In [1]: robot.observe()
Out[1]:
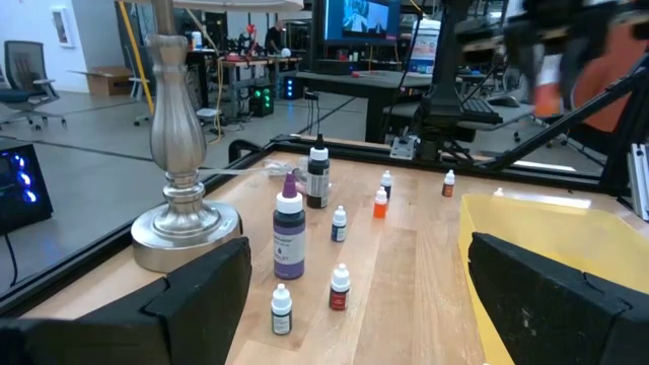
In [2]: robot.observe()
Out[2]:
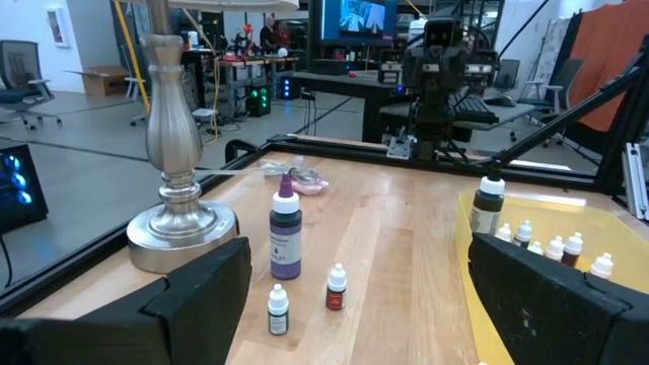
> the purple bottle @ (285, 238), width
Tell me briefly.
3.2 cm, roughly.
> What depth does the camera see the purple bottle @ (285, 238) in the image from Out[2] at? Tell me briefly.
It's 33.9 cm away.
